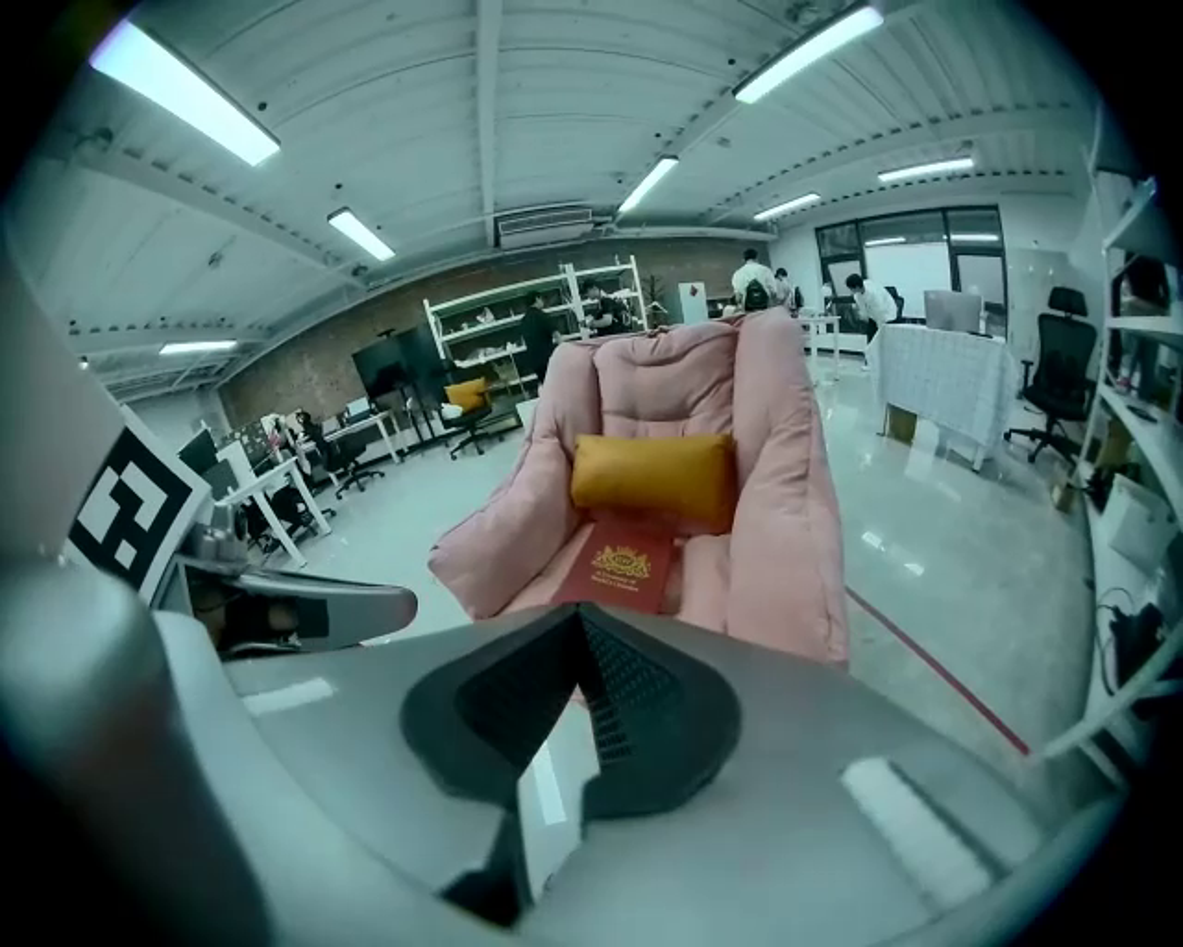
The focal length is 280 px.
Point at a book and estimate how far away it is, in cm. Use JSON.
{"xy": [621, 563], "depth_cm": 49.7}
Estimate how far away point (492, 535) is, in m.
0.48
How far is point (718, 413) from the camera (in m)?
0.61
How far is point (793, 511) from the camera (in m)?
0.33
